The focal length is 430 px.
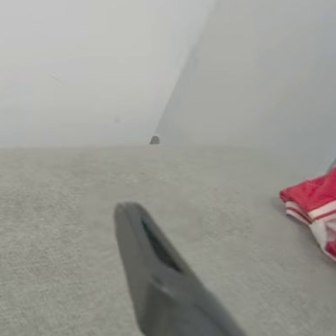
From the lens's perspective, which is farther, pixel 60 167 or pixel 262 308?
pixel 60 167

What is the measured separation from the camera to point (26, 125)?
606 millimetres

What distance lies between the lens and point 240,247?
0.381 m

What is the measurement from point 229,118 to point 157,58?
433 mm

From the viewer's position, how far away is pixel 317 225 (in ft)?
1.529

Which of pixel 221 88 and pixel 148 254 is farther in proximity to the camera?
pixel 221 88

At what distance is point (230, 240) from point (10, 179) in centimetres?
18.9

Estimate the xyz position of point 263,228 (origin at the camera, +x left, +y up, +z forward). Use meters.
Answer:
(-0.083, -0.056, 0.433)

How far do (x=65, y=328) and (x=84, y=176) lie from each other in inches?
7.18

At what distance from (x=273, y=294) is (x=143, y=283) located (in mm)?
277

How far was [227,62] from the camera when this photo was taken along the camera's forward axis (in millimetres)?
1005

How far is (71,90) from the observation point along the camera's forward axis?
635 millimetres

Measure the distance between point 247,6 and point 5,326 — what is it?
88.1 centimetres

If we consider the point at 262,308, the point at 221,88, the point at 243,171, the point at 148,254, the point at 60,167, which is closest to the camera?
the point at 148,254

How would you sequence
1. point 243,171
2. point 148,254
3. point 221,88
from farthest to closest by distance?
point 221,88 → point 243,171 → point 148,254

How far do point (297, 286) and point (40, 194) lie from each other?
8.18 inches

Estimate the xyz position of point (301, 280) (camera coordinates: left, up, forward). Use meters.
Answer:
(-0.100, -0.089, 0.376)

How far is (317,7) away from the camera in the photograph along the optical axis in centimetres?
115.9

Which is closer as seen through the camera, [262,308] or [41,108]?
[262,308]

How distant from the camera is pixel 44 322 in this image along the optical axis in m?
0.218

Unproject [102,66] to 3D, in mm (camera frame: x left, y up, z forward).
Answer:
(97, 153, 654)

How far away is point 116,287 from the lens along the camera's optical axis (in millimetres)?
267

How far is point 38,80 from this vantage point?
0.580 metres
